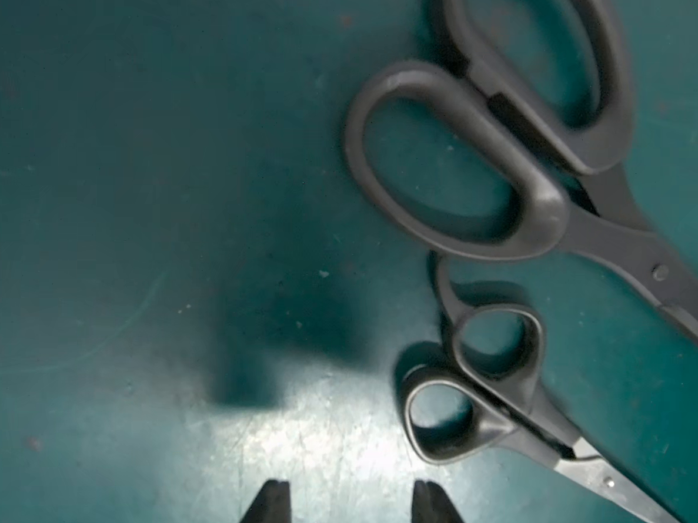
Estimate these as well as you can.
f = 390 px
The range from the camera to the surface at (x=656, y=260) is 116 mm.
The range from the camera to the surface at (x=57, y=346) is 99 mm.
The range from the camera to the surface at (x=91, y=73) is 90 mm.
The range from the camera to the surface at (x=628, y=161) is 114 mm.
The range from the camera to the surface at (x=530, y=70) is 104 mm.
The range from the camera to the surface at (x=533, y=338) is 116 mm.
